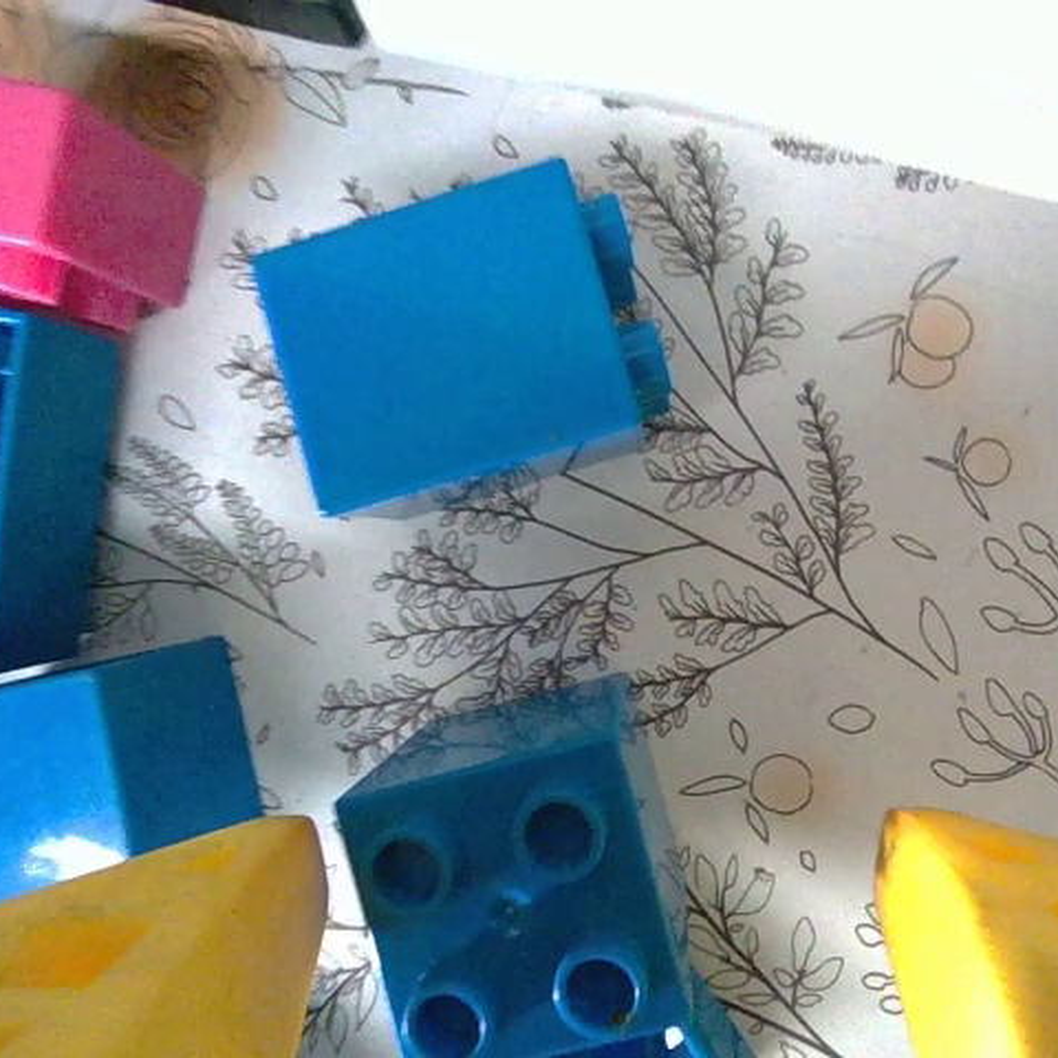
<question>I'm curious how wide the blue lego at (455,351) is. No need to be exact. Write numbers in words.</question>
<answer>Three centimetres.</answer>
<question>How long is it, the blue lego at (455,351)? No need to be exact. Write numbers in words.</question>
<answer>Five centimetres.</answer>
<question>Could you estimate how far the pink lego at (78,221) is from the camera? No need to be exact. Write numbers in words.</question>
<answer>Eleven centimetres.</answer>
